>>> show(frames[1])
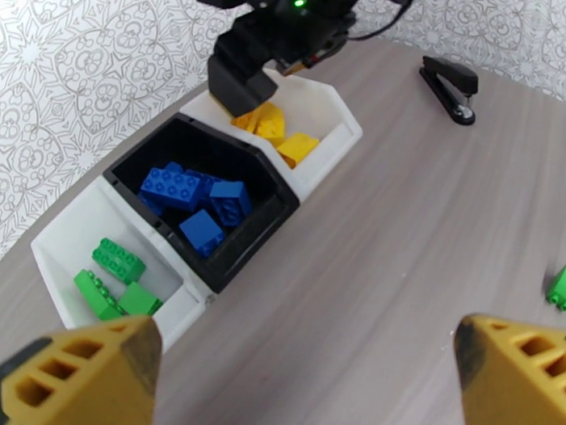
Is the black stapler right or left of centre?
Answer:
right
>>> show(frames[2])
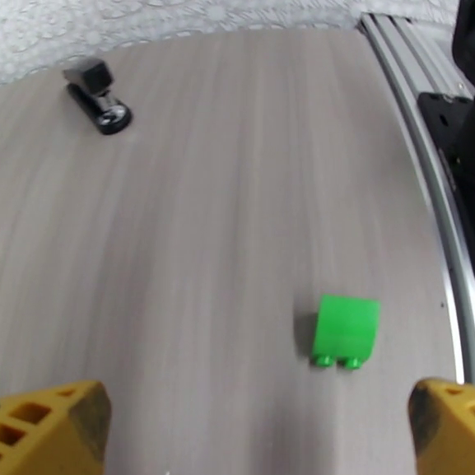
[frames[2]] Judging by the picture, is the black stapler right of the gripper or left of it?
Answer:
left
